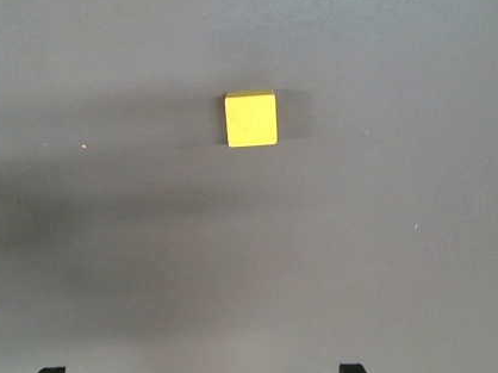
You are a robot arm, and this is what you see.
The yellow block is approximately 4.8 cm in width.
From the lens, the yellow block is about 45.5 cm away.
